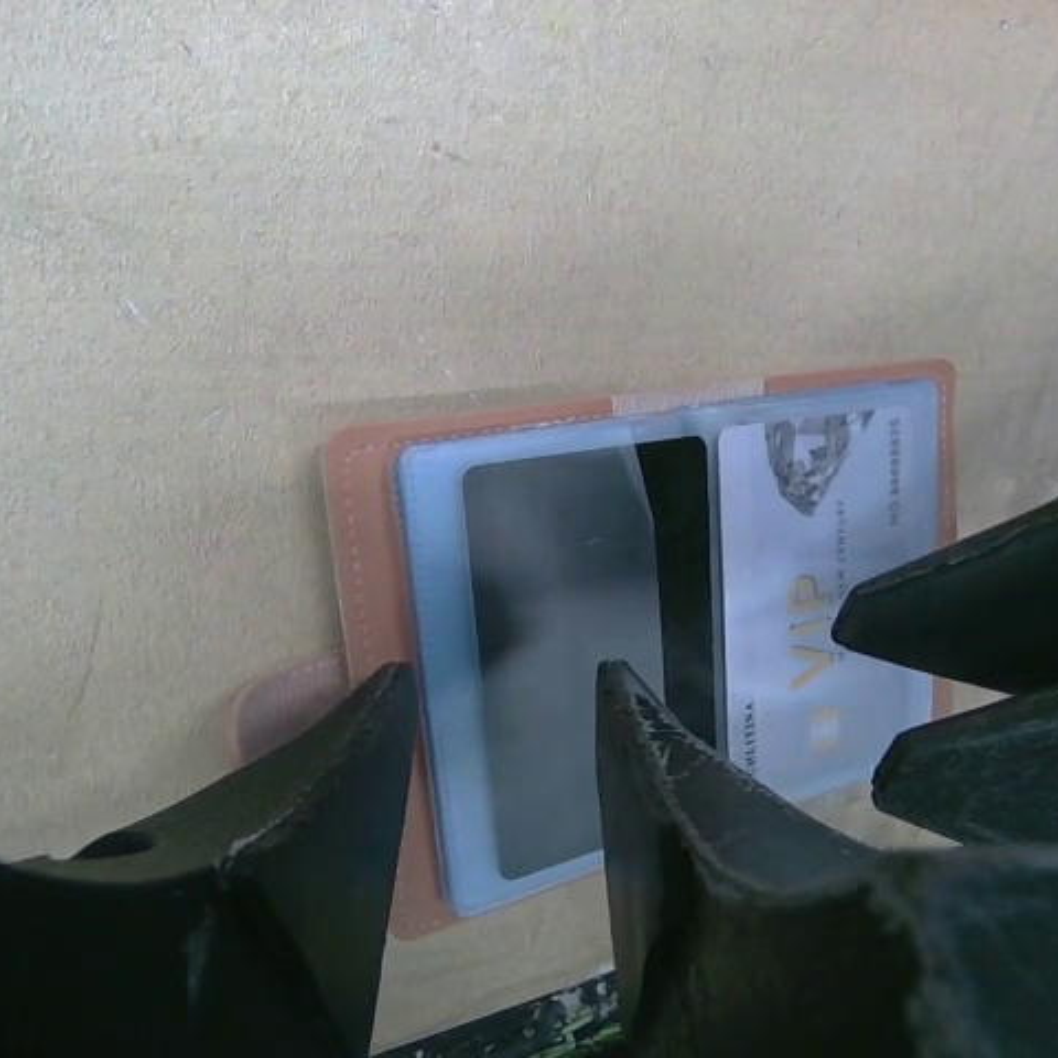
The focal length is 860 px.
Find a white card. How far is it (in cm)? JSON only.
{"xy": [827, 494], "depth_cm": 19.2}
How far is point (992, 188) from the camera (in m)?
0.22
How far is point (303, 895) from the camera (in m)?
0.07
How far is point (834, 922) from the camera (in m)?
0.04
